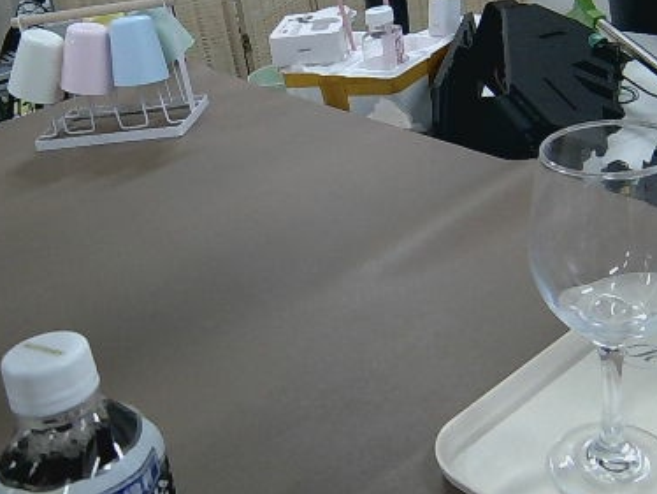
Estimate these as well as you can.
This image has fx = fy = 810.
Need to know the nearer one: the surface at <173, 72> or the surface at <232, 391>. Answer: The surface at <232, 391> is closer.
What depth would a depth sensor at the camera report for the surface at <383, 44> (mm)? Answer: Approximately 1198mm.
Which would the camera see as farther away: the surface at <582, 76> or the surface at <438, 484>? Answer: The surface at <582, 76> sits farther back.
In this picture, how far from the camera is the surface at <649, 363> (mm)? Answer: 542mm.
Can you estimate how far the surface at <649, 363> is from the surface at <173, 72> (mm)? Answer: roughly 834mm
